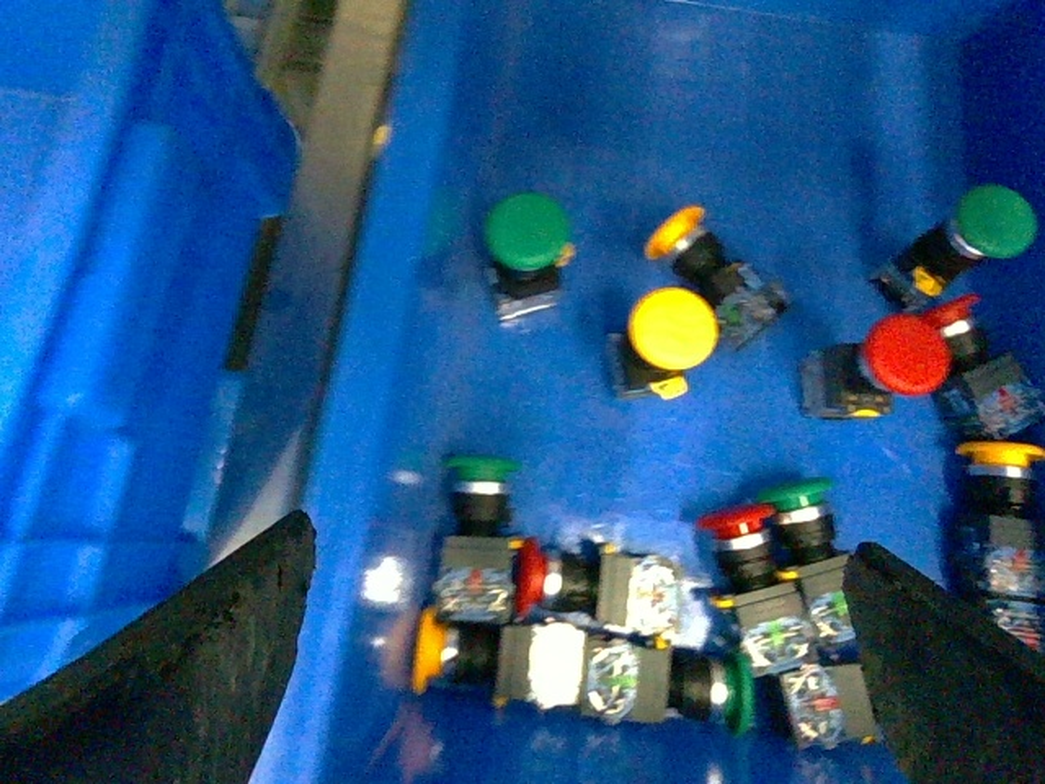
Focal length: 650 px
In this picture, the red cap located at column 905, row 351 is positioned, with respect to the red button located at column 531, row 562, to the right.
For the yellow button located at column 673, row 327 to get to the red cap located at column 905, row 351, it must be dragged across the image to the right.
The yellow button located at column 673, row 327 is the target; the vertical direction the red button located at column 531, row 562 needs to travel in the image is up.
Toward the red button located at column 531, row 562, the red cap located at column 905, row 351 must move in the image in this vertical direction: down.
